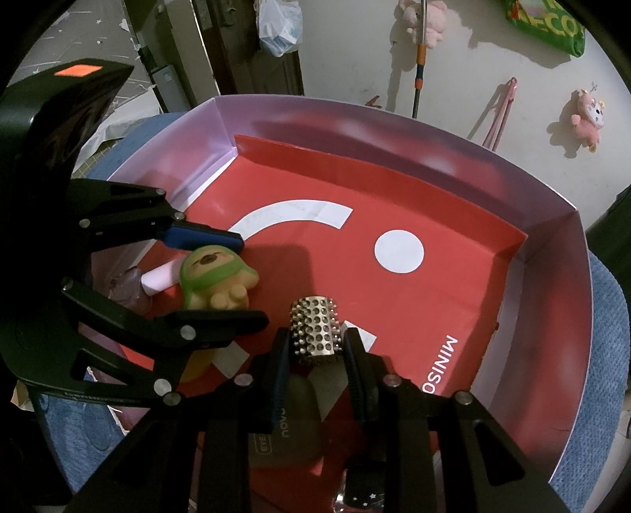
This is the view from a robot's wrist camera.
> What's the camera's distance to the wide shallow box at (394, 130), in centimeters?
Around 12.7 cm.
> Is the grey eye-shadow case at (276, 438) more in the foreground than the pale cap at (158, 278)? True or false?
True.
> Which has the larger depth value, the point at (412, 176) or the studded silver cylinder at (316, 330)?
The point at (412, 176).
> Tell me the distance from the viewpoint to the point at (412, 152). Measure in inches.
Around 5.2 in.
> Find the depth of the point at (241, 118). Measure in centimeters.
Around 18.9 cm.
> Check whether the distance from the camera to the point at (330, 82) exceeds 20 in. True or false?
True.
